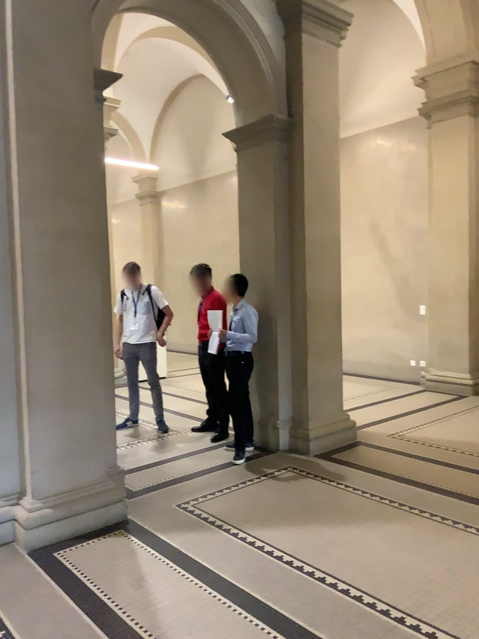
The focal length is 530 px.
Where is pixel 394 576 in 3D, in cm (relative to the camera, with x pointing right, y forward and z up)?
(83, 284, -141)

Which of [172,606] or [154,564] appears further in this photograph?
[154,564]

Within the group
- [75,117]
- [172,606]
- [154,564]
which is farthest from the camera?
[75,117]

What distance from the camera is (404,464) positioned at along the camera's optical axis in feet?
14.7

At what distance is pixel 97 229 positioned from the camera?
3672mm

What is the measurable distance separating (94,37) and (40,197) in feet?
3.84

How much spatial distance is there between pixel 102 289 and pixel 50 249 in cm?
46

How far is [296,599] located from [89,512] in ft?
5.10

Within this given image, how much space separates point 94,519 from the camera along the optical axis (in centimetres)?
353

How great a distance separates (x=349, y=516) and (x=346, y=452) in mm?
1371

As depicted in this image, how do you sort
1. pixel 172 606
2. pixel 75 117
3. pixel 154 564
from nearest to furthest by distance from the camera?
pixel 172 606 < pixel 154 564 < pixel 75 117

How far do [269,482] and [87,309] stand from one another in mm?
1994

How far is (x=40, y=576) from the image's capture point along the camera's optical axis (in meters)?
2.94

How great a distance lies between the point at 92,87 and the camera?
11.8 ft

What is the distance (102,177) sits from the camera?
12.1ft

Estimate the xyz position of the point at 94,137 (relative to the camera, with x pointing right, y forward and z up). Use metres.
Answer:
(-0.98, 3.61, 1.19)

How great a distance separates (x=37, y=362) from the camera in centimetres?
343

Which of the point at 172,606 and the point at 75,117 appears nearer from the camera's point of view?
the point at 172,606

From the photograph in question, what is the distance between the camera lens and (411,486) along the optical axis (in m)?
4.06

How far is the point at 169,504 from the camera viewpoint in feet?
12.6

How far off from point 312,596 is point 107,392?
188 centimetres

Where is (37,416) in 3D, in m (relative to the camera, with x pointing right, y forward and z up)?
(-1.30, 3.43, -0.67)
